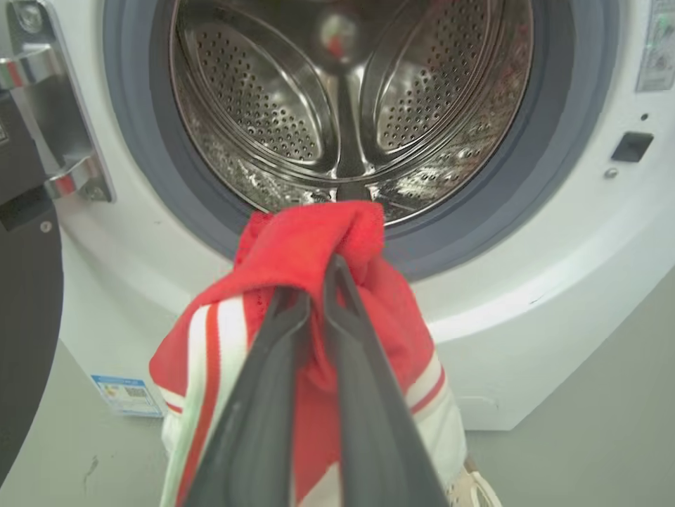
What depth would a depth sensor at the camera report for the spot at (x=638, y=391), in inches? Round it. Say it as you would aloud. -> twenty-six inches
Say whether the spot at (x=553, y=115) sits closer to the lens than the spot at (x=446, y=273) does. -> yes
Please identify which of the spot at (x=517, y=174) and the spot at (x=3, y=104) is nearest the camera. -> the spot at (x=3, y=104)
